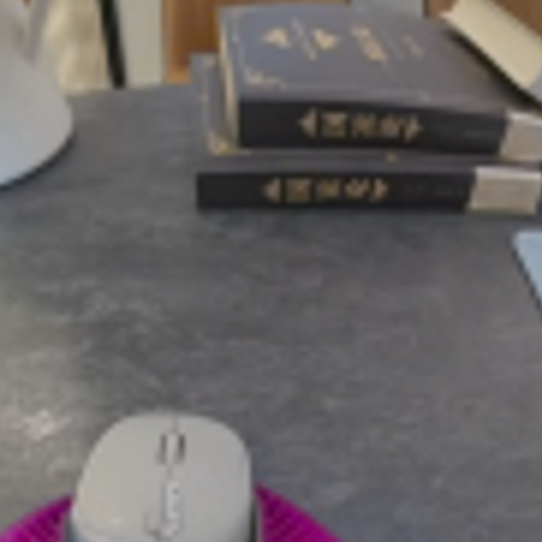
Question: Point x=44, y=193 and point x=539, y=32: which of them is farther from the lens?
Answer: Point x=539, y=32 is the farther one.

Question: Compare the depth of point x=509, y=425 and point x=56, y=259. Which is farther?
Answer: Point x=56, y=259 is deeper.

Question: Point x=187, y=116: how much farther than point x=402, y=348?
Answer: Point x=187, y=116 is farther by 13.6 centimeters.

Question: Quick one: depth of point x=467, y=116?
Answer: The depth is 29.9 centimeters.

